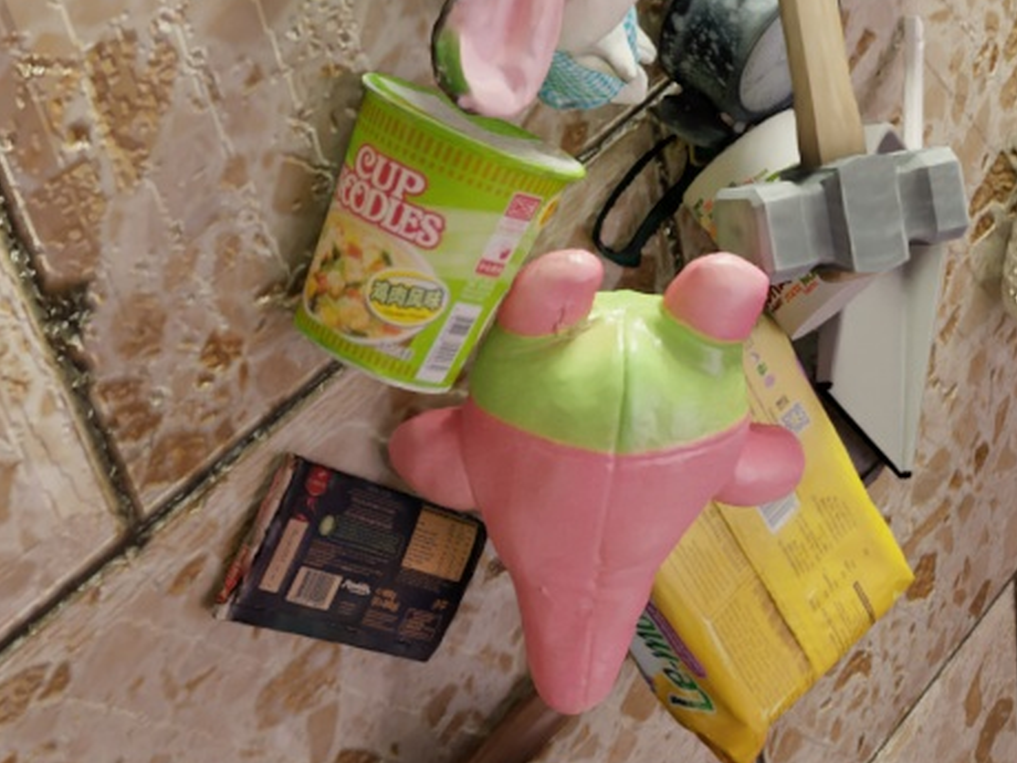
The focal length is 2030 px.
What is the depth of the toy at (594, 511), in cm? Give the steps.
Opposite edges: (728, 254), (559, 715)
True span ~ 22.3 cm
Span in pixels = sqrt((728 - 559)**2 + (715 - 254)**2) = 491 px
Distance = focal length * true span / span in pixels = 2030 * 22.3 / 491 = 92.2 cm
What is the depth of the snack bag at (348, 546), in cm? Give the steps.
Opposite edges: (242, 539), (458, 609)
True span ~ 10.2 cm
Span in pixels = sqrt((458 - 242)**2 + (609 - 539)**2) = 227 px
Distance = focal length * true span / span in pixels = 2030 * 10.2 / 227 = 91.2 cm
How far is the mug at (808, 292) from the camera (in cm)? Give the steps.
Opposite edges: (888, 124), (794, 338)
True span ~ 11.9 cm
Span in pixels = sqrt((888 - 794)**2 + (338 - 124)**2) = 234 px
Distance = focal length * true span / span in pixels = 2030 * 11.9 / 234 = 103.2 cm
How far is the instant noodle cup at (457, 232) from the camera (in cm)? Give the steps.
Opposite edges: (483, 116), (369, 375)
True span ~ 11.6 cm
Span in pixels = sqrt((483 - 369)**2 + (375 - 116)**2) = 283 px
Distance = focal length * true span / span in pixels = 2030 * 11.6 / 283 = 83.2 cm
